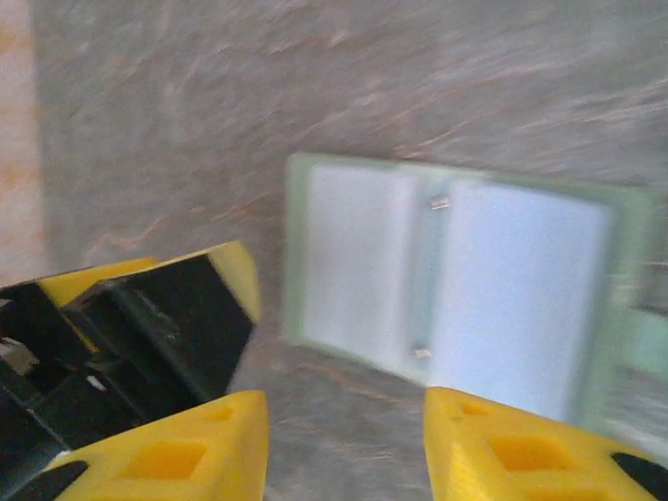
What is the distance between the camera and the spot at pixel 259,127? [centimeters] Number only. 25.9
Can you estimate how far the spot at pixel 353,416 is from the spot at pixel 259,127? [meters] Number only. 0.174
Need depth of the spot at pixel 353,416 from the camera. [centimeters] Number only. 25.0
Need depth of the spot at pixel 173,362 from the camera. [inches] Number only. 6.1
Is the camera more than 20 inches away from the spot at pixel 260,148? no
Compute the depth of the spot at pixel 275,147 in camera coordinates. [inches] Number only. 10.0
